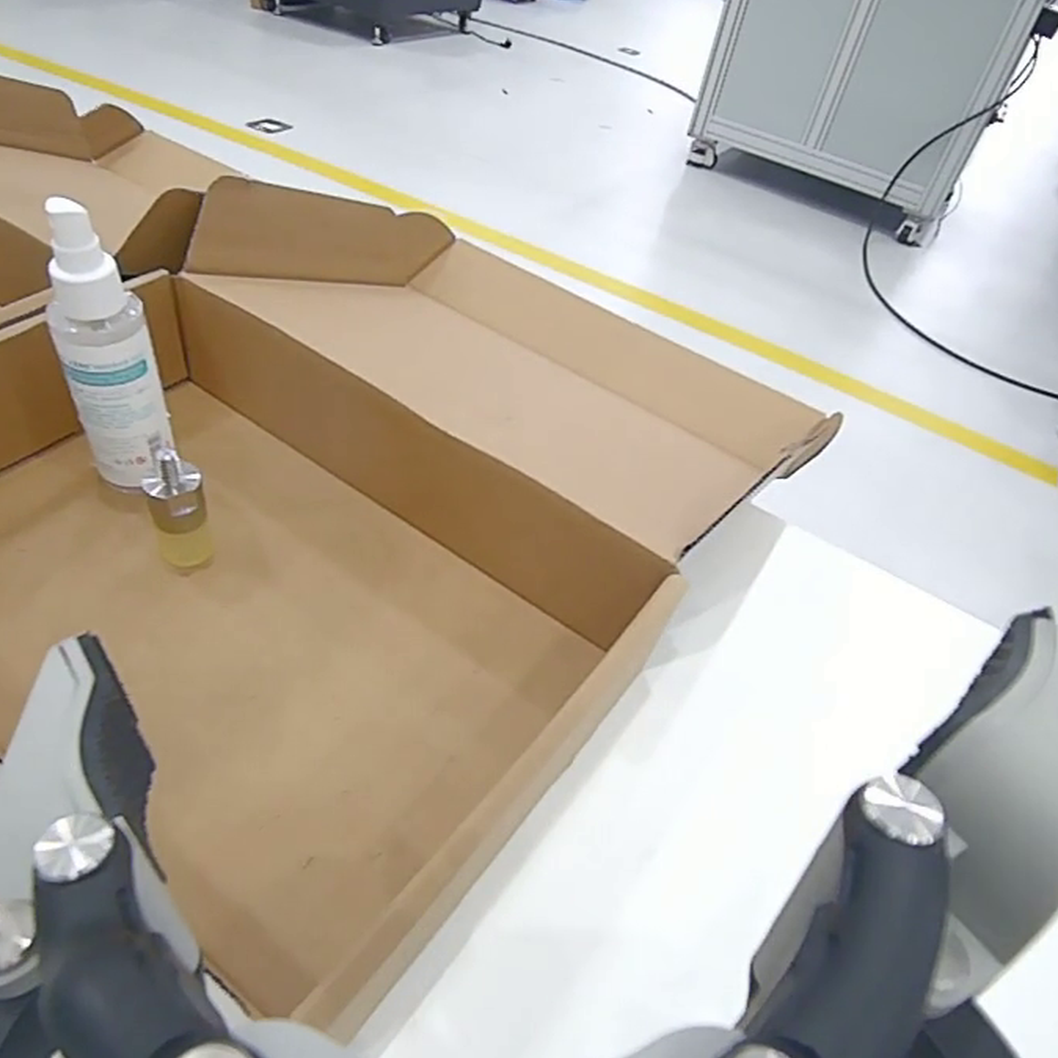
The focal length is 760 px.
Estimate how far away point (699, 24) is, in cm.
516.0
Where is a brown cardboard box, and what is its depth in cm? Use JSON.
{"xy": [460, 477], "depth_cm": 36.4}
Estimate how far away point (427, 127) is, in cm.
266.0
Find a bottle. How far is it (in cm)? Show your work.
Position in the image: (98, 327)
Edges: (57, 354), (147, 327)
Size in the image = √((147 − 57)² + (354 − 327)²) = 94 px
True size ≈ 4.0 cm
Distance from the camera = focal length × true size ÷ size in the image = 760 × 4.0 ÷ 94 = 32.3 cm
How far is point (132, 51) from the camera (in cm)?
283.1
